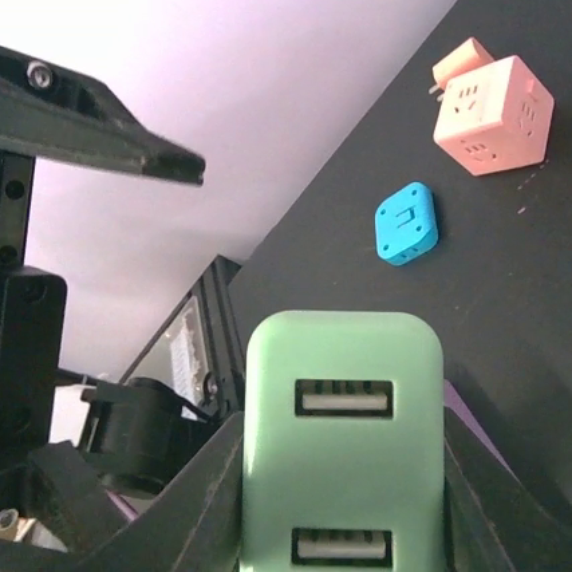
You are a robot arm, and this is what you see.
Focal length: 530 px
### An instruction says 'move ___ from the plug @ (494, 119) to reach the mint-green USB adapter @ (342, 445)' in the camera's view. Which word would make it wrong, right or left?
right

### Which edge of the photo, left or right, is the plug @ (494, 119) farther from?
left

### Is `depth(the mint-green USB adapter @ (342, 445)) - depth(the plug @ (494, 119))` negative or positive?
negative

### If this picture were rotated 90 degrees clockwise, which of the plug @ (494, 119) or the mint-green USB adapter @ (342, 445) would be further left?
the mint-green USB adapter

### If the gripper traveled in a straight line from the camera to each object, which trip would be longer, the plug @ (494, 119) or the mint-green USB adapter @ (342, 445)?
the plug

